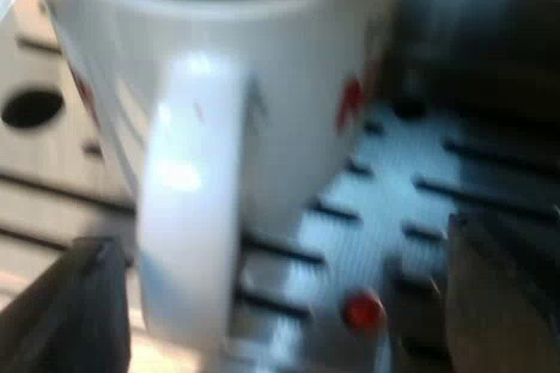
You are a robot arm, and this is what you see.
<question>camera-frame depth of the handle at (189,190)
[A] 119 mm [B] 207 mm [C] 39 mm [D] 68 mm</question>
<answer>[A] 119 mm</answer>
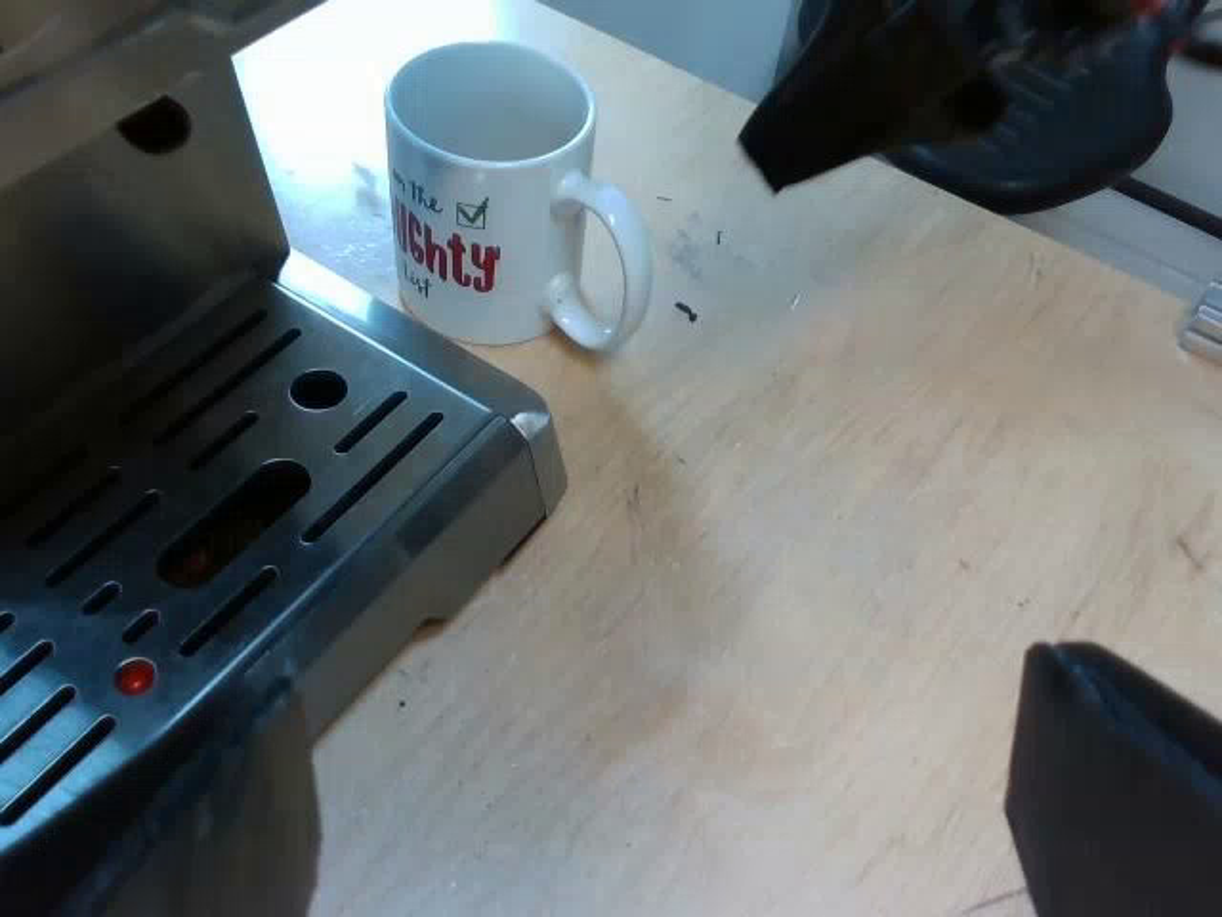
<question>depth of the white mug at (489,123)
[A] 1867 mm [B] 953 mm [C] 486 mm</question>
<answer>[C] 486 mm</answer>
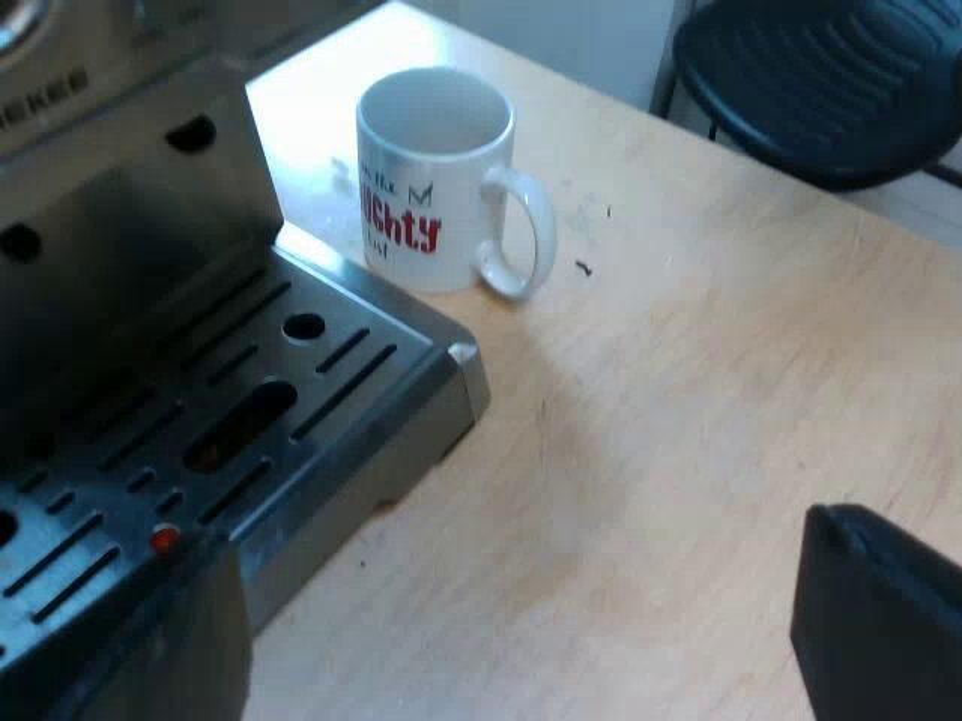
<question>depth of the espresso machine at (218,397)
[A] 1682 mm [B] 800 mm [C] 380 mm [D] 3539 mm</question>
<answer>[C] 380 mm</answer>
